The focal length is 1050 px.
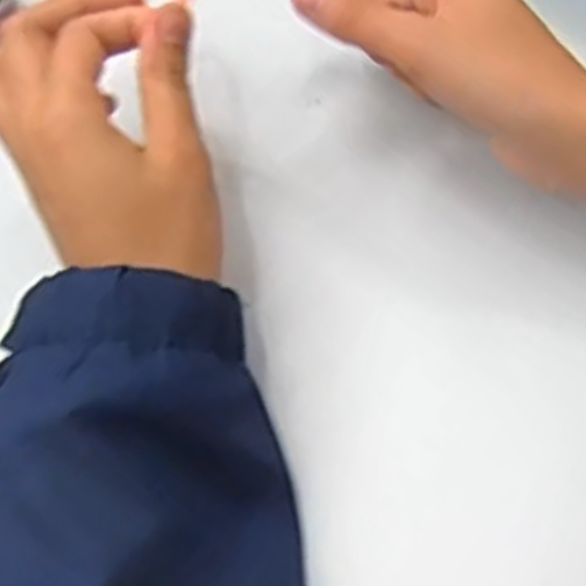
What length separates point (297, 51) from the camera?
18.25 inches

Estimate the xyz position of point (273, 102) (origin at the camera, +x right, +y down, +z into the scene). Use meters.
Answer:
(-0.009, -0.083, 0.456)

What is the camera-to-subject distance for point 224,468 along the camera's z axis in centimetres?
35.8

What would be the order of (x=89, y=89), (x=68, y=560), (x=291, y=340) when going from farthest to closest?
1. (x=291, y=340)
2. (x=89, y=89)
3. (x=68, y=560)

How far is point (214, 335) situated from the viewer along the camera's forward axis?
1.202 feet

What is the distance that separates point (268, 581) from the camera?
0.356 metres

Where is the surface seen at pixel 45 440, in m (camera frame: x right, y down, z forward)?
(-0.076, 0.045, 0.343)

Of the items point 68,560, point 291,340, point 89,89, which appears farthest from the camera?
point 291,340

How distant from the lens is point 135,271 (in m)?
0.359

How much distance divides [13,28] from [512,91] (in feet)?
0.604

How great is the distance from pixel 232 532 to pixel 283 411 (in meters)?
0.056

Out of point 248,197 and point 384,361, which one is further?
point 248,197

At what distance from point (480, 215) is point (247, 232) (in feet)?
0.310

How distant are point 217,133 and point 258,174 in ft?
0.093

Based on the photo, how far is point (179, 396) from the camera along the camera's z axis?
353mm

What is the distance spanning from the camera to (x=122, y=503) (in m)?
0.338

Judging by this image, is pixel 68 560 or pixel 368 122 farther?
pixel 368 122

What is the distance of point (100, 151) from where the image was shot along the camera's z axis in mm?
361

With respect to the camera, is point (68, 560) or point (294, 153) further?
point (294, 153)

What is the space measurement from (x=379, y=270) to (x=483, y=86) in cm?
8.5

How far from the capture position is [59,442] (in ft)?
1.124

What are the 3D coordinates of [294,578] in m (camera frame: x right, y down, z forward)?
(0.001, 0.094, 0.362)
